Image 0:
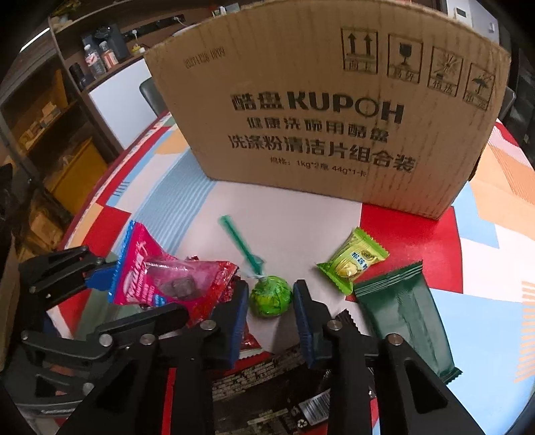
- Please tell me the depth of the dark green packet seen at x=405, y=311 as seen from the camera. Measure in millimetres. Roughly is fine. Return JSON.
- {"result_mm": 100}
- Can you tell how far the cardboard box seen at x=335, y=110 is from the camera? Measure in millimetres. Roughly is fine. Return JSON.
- {"result_mm": 97}
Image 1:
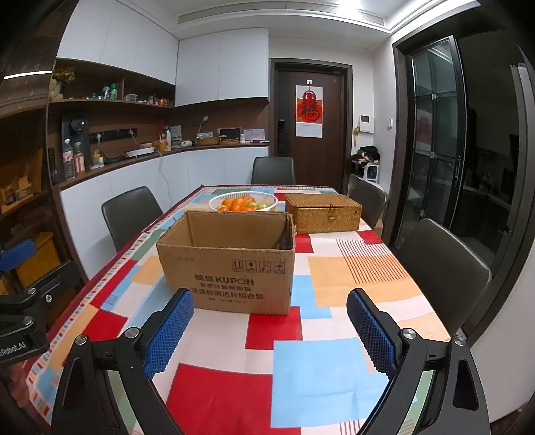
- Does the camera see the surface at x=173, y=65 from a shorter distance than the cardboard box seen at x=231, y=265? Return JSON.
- {"result": false}
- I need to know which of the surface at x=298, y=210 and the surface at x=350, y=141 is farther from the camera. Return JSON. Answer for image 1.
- {"result": "surface at x=350, y=141"}
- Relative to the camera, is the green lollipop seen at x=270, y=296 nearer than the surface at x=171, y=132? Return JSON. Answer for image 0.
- {"result": true}
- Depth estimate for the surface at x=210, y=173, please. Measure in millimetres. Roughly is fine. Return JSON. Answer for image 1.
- {"result_mm": 2096}
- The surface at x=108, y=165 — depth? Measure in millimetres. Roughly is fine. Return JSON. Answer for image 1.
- {"result_mm": 1045}
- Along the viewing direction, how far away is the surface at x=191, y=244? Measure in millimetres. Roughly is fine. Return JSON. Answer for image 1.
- {"result_mm": 461}
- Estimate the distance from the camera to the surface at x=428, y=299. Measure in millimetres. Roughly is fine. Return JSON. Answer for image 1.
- {"result_mm": 439}
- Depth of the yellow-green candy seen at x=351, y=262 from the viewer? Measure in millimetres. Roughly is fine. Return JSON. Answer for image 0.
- {"result_mm": 120}
